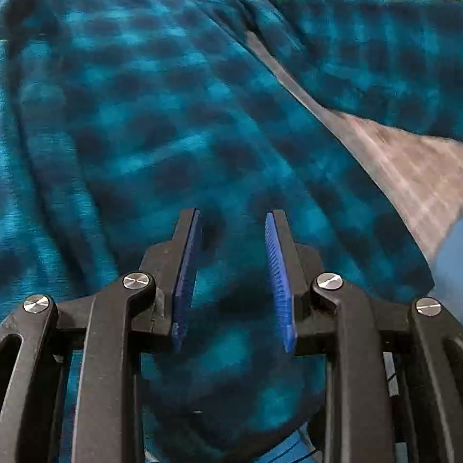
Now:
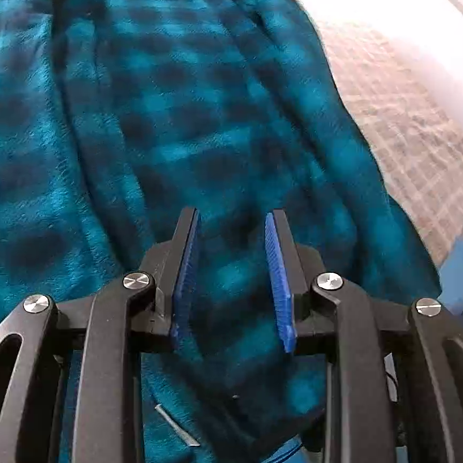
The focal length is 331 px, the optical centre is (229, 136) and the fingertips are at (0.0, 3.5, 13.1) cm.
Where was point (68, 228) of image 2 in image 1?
[23, 250]
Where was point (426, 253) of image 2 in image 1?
[416, 247]
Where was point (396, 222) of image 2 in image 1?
[381, 215]
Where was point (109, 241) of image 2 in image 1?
[61, 260]
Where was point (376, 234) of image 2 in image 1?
[357, 231]
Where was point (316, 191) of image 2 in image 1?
[284, 192]
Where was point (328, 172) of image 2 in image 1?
[299, 170]
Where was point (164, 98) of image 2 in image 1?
[119, 109]
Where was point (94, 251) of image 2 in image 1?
[46, 270]
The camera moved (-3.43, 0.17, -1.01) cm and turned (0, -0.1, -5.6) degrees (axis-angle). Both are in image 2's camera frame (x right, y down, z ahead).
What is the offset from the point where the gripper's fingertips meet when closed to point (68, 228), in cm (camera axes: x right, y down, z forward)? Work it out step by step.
Match in image 1: (23, 250)
Lens distortion: too large to triangulate
Depth by eye ~ 16.8 cm
Right of the camera ~ -9.2 cm
Down from the camera ~ 5.3 cm
Offset = (right, down, depth) - fingertips = (-9.2, 5.3, 16.8) - (0.0, 3.5, 13.1) = (-9.2, 1.8, 3.7) cm
If I closed now, would that point be between the fingertips? no
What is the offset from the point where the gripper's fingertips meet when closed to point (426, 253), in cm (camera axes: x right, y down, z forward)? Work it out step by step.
Match in image 1: (416, 247)
Lens distortion: too large to triangulate
Depth by eye ~ 26.7 cm
Right of the camera ~ 19.3 cm
Down from the camera ~ 11.5 cm
Offset = (right, down, depth) - fingertips = (19.3, 11.5, 26.7) - (0.0, 3.5, 13.1) = (19.3, 8.0, 13.6) cm
If I closed now, would that point be between the fingertips? no
